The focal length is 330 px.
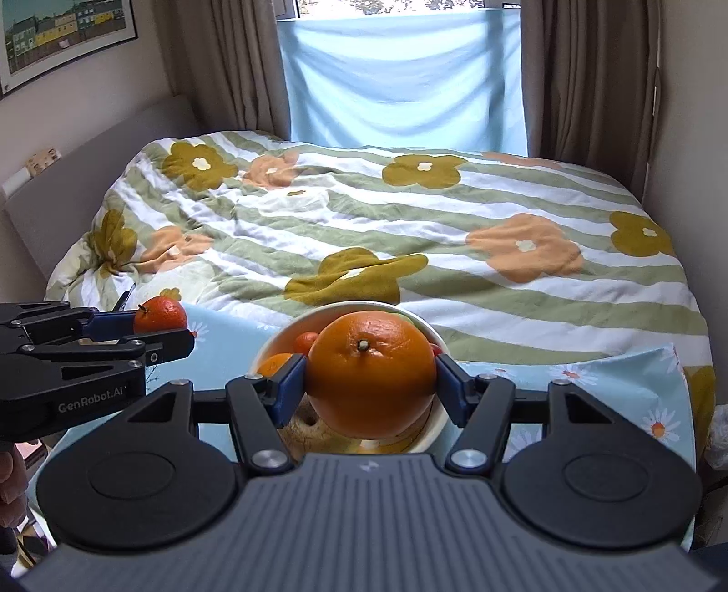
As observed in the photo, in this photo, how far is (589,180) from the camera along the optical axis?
96.4 cm

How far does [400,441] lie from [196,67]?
1.78 meters

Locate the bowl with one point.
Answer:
(438, 421)

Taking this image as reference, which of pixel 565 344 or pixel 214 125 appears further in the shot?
pixel 214 125

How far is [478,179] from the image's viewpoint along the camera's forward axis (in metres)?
0.98

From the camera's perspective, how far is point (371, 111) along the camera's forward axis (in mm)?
1436

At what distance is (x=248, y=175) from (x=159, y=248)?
0.48m

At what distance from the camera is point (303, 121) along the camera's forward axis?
157.5cm

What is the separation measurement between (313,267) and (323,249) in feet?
0.21

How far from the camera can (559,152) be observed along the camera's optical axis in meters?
1.16

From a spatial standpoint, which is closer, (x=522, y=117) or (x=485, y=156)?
(x=485, y=156)

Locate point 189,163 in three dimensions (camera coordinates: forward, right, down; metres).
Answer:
(1.138, -0.692, -0.453)

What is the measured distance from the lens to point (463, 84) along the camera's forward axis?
4.078 feet

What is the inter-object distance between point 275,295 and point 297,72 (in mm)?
1241

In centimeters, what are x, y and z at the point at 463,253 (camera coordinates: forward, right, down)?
(74.1, 21.6, -5.8)

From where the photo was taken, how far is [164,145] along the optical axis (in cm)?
111.0

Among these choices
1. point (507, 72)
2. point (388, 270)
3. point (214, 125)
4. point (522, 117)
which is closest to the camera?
point (388, 270)

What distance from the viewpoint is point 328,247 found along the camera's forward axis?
0.85 meters
